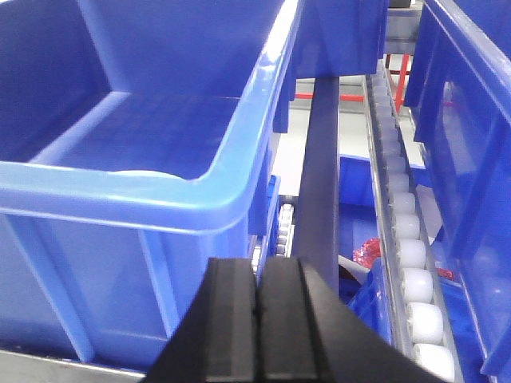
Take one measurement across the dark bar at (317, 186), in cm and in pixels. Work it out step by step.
Actual size ≈ 3.7 cm
Opposite edges: (300, 186), (339, 186)
Apparent size = 339 - 300 = 39 px
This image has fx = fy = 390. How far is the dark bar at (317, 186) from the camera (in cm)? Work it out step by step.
Distance = focal length * actual size / apparent size = 390 * 3.7 / 39 = 37.0 cm
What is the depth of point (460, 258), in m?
0.327
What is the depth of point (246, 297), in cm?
9.0
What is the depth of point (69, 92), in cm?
57.7
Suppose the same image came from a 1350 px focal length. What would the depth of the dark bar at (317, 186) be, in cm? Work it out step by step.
Distance = focal length * actual size / apparent size = 1350 * 3.7 / 39 = 128.1 cm
